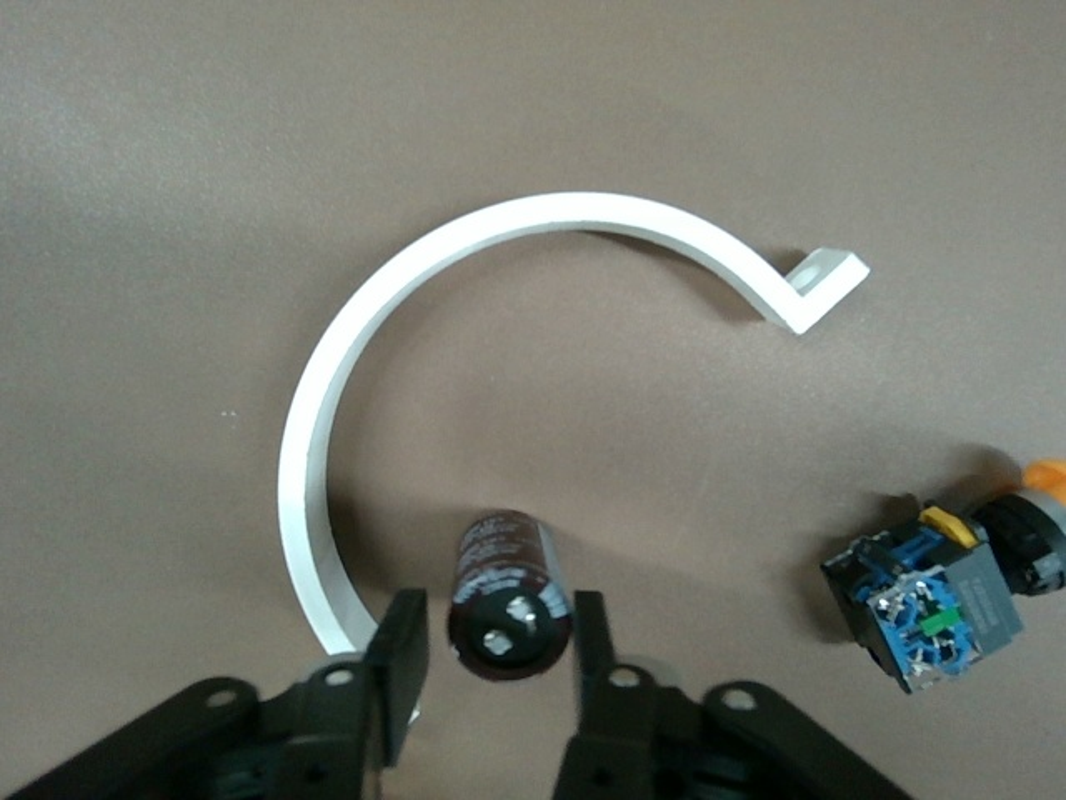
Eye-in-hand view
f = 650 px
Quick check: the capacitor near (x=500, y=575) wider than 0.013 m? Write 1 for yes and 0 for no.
1
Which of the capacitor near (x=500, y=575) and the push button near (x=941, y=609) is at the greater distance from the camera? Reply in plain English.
The push button is further away.
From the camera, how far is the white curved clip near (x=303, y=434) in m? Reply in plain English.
0.162 m, roughly.
